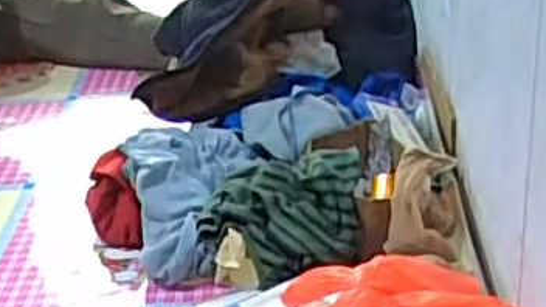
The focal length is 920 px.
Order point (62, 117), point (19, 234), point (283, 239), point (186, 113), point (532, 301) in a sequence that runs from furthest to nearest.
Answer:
point (62, 117) → point (186, 113) → point (19, 234) → point (283, 239) → point (532, 301)

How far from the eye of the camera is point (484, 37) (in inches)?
41.01

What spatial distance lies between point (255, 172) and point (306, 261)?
0.545 ft

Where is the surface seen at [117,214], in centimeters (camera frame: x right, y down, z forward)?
(-20.9, 8.2, 122.3)

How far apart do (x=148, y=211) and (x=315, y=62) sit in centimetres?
50.4

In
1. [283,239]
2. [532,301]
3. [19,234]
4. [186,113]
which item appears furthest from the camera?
[186,113]

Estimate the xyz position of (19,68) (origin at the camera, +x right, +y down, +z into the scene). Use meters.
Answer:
(-0.542, -0.181, 1.953)

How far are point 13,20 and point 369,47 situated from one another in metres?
0.805

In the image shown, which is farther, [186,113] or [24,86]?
[24,86]

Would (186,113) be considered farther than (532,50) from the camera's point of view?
Yes

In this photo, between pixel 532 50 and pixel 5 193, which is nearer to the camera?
pixel 532 50

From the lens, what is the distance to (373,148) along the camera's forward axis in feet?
4.210

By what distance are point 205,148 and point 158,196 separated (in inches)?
4.96

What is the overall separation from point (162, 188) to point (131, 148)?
106mm

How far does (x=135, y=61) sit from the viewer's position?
1.994 meters

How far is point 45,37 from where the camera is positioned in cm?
193.7

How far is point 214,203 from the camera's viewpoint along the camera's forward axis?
1153mm

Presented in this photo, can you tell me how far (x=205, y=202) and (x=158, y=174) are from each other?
79 mm

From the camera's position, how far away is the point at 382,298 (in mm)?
841

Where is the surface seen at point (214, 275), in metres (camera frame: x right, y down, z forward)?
(-0.073, 0.153, 1.153)

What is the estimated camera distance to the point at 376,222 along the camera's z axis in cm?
108.8

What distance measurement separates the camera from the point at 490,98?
98.3 centimetres

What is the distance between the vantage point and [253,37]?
1.475m
